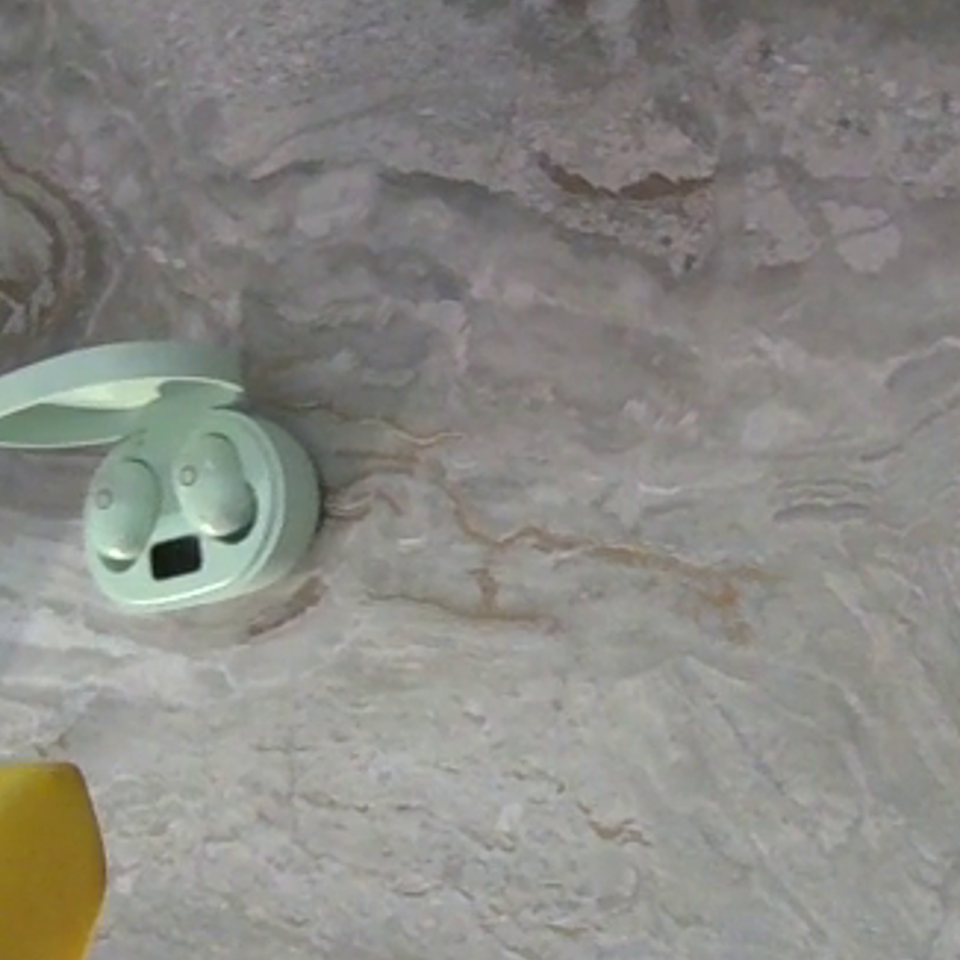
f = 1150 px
> Moving the lid away from the photo's centre by pulling: which side is the puller on, left or right?
Options: left | right
left
> Taking max over x of the image's centre point and the lid, which would be picked, the object or the centre?
Options: the object | the centre
the centre
> Is it true that the white earbud at (216, 499) is anywhere but the left half of the image?
Options: yes | no
no
> If the robot's leftward approach in the camera view was meant to end in line with the white earbud at (216, 499), which error did it make, overshot or stopped short?
Options: overshot | stopped short
stopped short
